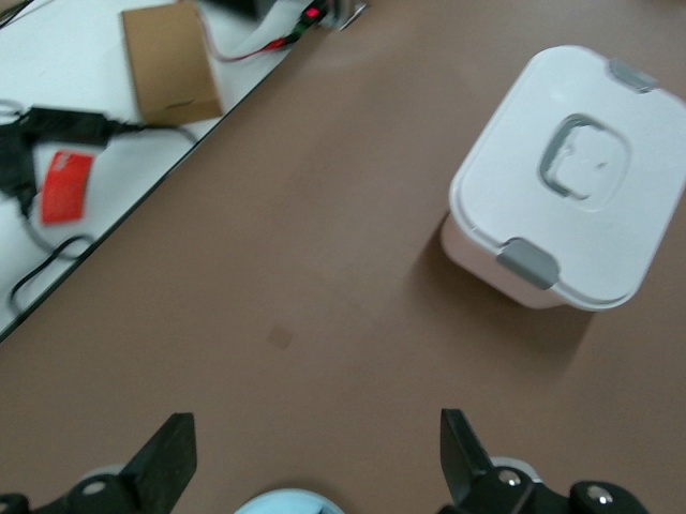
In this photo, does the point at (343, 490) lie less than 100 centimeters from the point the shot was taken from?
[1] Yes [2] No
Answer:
[1]
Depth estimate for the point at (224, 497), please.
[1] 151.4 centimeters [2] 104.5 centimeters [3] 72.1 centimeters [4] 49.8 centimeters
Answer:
[4]
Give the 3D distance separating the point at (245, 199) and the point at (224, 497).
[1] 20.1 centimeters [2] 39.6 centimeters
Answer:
[2]
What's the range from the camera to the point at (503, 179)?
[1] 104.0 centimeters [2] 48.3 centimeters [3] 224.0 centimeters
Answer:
[2]
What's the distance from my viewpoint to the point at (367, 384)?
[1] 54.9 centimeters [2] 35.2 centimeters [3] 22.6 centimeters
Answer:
[1]
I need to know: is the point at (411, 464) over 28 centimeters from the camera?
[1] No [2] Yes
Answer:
[2]
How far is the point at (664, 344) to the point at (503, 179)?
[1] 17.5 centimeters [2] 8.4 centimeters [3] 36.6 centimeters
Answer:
[3]
